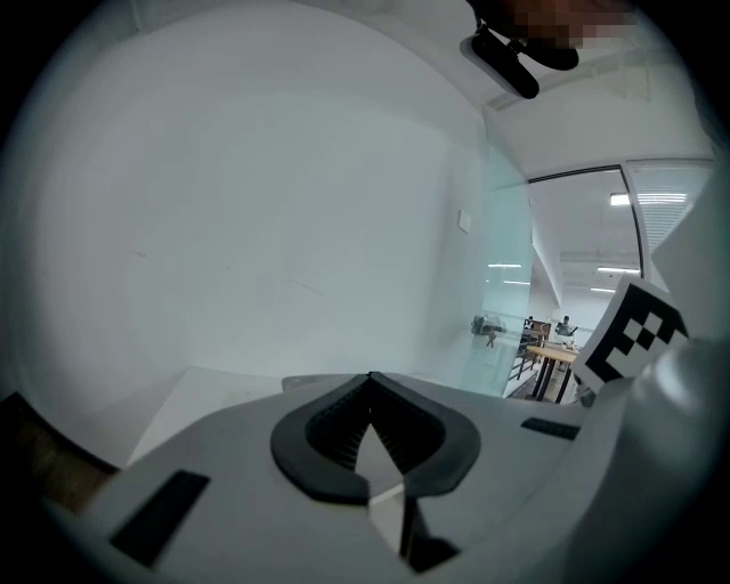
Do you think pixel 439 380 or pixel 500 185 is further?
pixel 500 185

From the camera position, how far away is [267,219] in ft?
1.19

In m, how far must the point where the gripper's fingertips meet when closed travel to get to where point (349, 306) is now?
0.37

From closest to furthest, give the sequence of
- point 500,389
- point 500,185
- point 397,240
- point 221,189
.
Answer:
point 221,189
point 397,240
point 500,185
point 500,389

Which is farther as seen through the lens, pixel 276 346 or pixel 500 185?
pixel 500 185

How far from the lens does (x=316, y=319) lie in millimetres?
440

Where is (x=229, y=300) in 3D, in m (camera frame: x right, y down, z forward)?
(-0.319, 0.023, 0.343)

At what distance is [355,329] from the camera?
49.2 cm

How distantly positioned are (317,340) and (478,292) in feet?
2.46

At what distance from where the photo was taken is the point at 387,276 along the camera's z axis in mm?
522

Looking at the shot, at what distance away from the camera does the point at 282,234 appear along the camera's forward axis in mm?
381

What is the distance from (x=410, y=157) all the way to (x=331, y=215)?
38.2cm

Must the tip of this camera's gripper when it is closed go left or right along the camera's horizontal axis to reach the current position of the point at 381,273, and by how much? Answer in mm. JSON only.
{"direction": "right", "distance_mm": 39}

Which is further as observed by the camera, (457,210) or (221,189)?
(457,210)

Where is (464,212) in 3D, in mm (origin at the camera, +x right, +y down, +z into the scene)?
(443, -351, 671)

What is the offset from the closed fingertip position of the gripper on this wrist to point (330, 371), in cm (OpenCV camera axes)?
(-11.1, 18.0, 35.6)

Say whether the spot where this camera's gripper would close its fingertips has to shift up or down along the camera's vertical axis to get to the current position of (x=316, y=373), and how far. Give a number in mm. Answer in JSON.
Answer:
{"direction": "down", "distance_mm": 180}

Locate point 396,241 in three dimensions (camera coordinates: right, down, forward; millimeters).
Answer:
(96, -156, 524)

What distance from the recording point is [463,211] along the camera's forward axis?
66.7 centimetres

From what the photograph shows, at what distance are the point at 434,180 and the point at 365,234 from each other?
387 mm

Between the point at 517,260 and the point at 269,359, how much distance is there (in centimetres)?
132.9

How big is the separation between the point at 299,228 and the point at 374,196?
24.3cm

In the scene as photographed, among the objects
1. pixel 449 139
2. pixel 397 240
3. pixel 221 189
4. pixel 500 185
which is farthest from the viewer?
pixel 500 185

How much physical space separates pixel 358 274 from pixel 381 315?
5.82 inches

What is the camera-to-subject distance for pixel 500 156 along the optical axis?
0.71 m

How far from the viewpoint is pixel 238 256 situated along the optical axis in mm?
343

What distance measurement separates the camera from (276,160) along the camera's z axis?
34.6 cm
